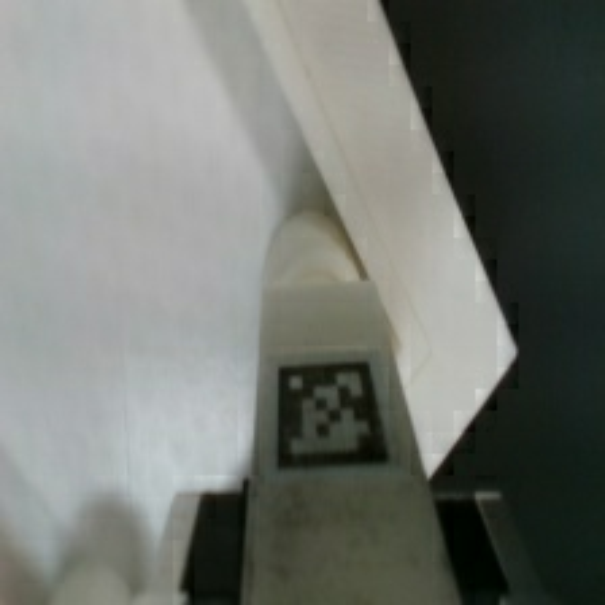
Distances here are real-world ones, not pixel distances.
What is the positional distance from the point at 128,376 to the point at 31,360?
0.03 meters

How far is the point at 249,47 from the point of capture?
13.2cm

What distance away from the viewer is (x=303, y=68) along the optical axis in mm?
111

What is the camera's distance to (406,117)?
11.6 cm

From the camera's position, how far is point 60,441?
15.6 cm

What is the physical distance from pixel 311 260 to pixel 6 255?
101 mm

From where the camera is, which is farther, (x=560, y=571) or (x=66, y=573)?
(x=560, y=571)

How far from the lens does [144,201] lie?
0.14m

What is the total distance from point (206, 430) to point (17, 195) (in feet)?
0.25

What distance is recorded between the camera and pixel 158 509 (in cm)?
16.4

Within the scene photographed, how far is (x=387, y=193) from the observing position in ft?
0.39

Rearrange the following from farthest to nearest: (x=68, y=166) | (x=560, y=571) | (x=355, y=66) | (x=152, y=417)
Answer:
(x=560, y=571)
(x=152, y=417)
(x=68, y=166)
(x=355, y=66)

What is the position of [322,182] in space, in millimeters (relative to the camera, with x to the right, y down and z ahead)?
(5, -22, 143)

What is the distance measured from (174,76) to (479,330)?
0.10 m

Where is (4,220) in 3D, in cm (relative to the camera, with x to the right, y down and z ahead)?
(-9.7, -1.4, 13.7)

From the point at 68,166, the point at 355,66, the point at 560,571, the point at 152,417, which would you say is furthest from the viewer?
the point at 560,571

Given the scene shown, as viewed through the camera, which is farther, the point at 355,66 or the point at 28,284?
the point at 28,284

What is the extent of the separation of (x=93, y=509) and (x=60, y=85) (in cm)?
8.8

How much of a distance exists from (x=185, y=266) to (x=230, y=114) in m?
0.03

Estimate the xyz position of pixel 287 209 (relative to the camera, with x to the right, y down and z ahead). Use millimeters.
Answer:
(-6, -17, 144)

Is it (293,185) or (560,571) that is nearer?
(293,185)

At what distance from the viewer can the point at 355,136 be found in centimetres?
11.6

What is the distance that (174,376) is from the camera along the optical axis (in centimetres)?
15.4
